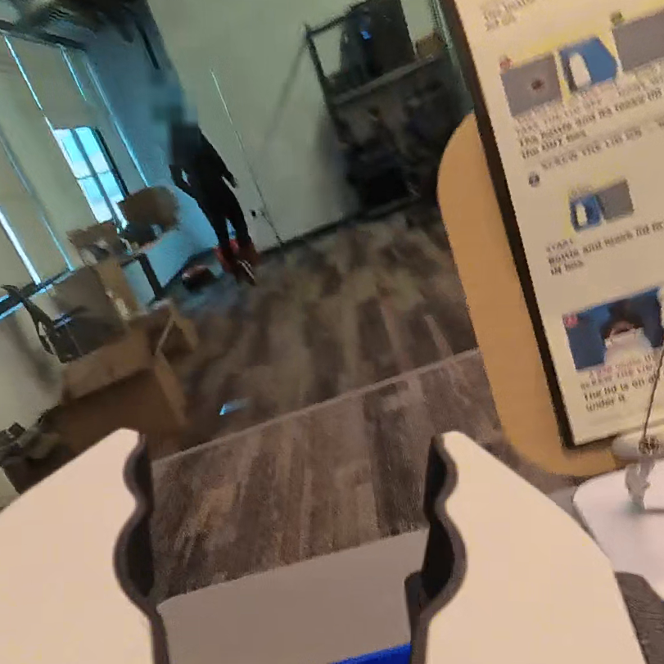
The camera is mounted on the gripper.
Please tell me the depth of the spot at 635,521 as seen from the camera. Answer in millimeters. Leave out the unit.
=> 537
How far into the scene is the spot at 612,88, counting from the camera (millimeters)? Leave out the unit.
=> 435
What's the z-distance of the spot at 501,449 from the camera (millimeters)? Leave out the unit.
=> 2102
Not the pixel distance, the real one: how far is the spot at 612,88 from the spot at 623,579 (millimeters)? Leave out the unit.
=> 404
